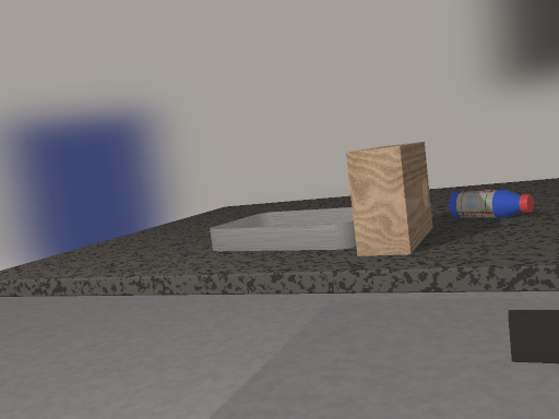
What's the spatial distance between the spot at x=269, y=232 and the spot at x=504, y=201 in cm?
41.4

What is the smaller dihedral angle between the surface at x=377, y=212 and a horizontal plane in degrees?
90

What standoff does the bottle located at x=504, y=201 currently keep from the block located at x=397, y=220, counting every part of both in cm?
8.6

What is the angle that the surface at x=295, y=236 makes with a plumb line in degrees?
0

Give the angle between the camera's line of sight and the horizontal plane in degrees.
6

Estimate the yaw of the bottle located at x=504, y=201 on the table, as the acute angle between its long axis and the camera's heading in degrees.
43

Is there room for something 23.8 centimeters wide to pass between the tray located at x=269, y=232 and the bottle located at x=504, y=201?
Nope

